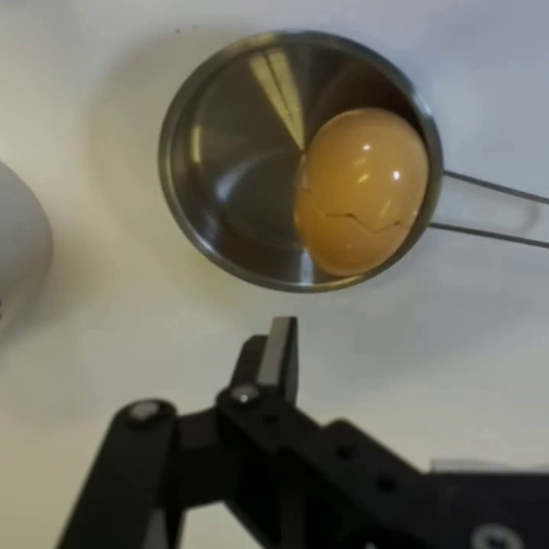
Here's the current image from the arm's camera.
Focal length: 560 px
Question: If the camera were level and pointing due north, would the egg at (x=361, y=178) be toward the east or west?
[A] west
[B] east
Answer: B

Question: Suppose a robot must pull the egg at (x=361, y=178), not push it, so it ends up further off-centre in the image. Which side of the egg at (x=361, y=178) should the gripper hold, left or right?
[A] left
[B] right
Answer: B

